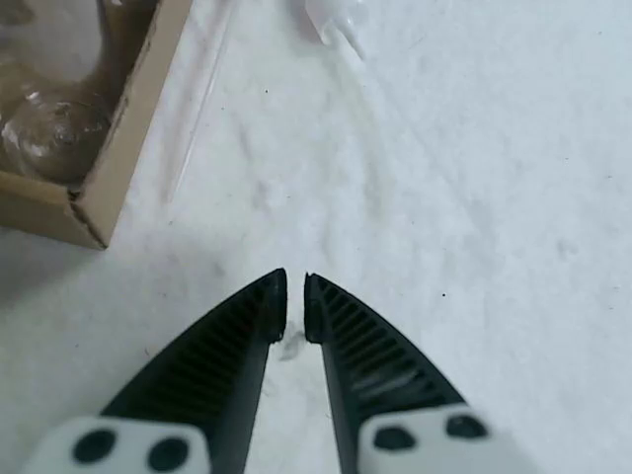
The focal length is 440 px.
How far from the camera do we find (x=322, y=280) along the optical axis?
0.445 ft

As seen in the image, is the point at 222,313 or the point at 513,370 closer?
the point at 222,313

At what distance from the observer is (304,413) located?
185 millimetres

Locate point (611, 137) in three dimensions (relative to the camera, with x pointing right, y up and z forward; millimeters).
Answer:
(180, 63, 281)

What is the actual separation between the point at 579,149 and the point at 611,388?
0.449 feet

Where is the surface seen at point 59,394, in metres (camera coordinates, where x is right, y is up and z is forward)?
(-0.096, -0.057, 0.161)

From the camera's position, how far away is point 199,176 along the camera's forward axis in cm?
19.7

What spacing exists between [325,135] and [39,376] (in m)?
0.156

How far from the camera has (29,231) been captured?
0.557ft

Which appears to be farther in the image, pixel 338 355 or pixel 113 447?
pixel 338 355

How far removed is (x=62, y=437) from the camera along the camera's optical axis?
0.251 ft

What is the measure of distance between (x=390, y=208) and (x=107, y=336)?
0.136 m

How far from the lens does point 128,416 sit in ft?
0.285

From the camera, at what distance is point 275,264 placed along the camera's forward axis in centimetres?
19.6

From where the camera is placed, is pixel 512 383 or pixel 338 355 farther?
pixel 512 383

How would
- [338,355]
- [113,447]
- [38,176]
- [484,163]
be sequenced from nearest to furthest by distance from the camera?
[113,447] → [338,355] → [38,176] → [484,163]

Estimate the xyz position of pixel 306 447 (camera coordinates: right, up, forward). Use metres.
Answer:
(-0.008, -0.086, 0.182)

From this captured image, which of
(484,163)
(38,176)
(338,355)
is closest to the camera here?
(338,355)

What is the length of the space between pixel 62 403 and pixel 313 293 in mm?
105

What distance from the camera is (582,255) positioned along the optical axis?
0.249m

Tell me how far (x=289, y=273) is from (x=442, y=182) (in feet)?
0.317

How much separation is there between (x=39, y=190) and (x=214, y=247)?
80 millimetres

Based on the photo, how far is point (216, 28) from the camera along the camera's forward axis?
21.8cm
